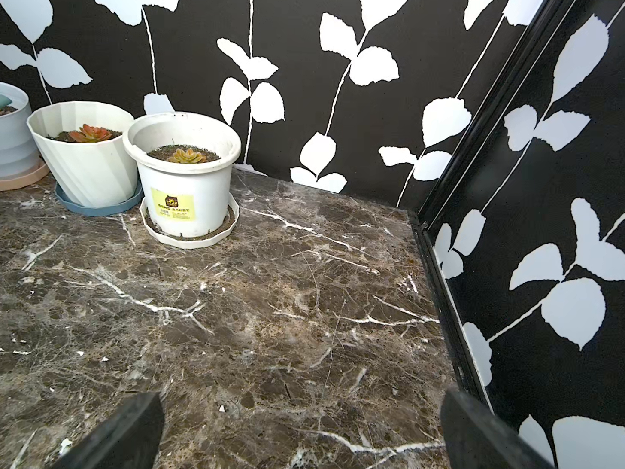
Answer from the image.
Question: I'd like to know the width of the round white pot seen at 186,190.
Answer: 15.3 cm

